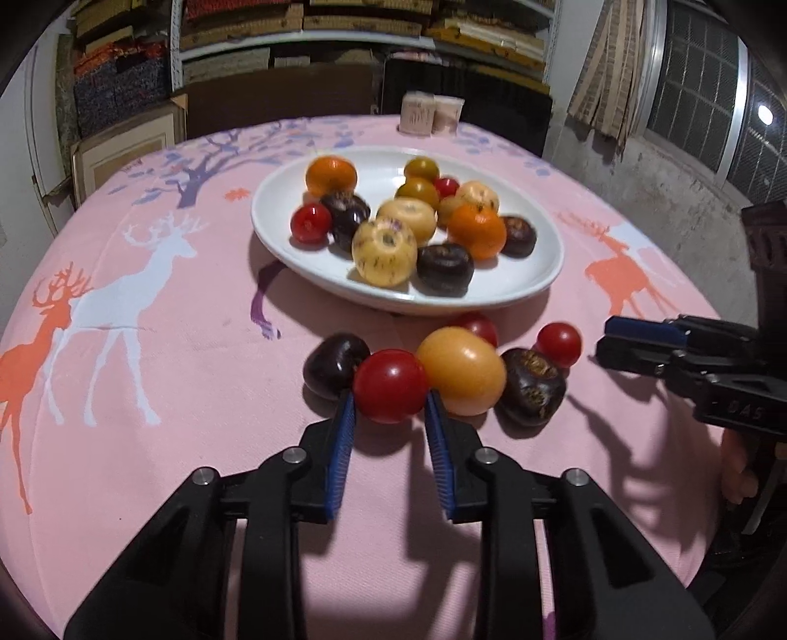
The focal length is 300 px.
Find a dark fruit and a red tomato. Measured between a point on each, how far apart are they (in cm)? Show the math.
Dark fruit: pixel (332, 365), depth ≈ 12.9 cm
Red tomato: pixel (389, 383), depth ≈ 11.2 cm
Gap in the image plane ≈ 2.5 cm
Depth gap = 12.9 − 11.2 = 1.7 cm
Straight-line distance = √(gap in the image plane² + depth gap²) = √(2.5² + 1.7²) = 3.0 cm
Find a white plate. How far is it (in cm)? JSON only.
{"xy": [504, 281], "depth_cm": 21.3}
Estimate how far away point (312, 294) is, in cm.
19.3
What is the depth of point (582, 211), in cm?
36.3
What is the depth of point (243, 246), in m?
0.22
